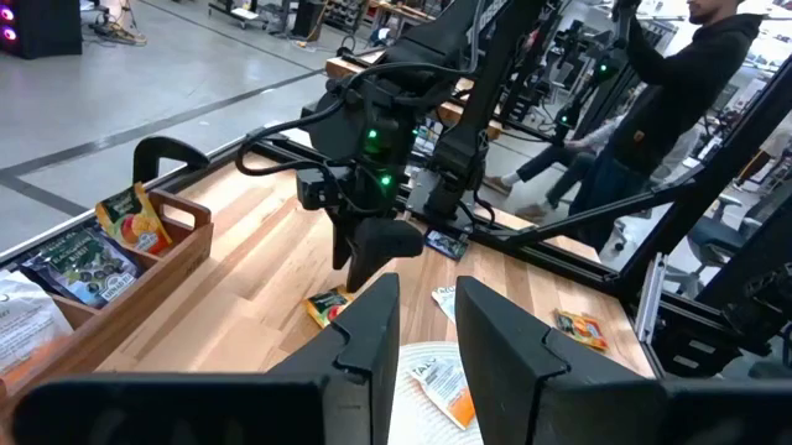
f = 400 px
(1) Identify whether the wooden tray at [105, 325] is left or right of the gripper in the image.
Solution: Left
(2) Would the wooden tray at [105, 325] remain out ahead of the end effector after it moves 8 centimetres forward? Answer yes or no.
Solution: Yes
